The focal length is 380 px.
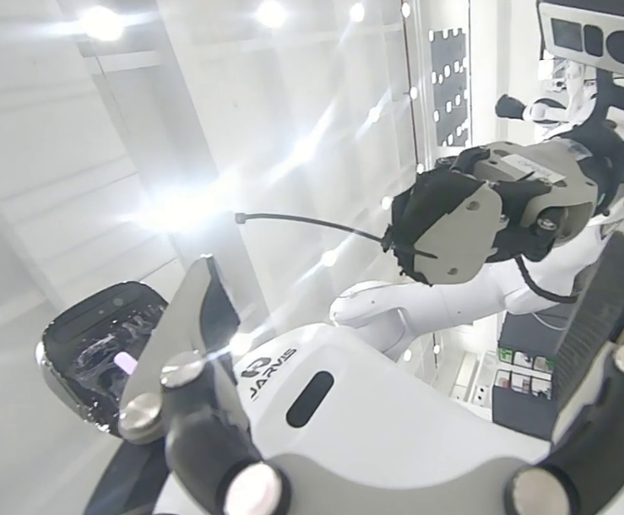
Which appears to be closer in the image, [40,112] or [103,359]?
[103,359]

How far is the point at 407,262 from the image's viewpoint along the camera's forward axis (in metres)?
0.17

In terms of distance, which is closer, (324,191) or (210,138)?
(210,138)

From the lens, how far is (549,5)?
0.14m

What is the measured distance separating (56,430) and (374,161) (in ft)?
19.84

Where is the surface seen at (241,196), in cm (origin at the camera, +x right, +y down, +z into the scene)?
(-92.5, -91.4, 579.0)

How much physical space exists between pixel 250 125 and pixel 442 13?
16.243ft

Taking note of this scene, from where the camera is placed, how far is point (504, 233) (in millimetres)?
166

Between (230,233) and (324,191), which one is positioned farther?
(324,191)

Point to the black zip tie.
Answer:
(309, 221)

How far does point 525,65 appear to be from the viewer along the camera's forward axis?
6.37 meters

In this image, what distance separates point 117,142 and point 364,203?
13.875 feet

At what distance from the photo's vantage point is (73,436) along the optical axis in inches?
194.66

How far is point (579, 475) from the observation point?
0.177 ft

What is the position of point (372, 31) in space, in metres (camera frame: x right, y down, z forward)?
(1.182, -4.331, 6.804)

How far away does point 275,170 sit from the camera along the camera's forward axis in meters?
6.09

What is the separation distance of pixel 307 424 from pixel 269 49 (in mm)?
6152

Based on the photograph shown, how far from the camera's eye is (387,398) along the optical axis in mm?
412
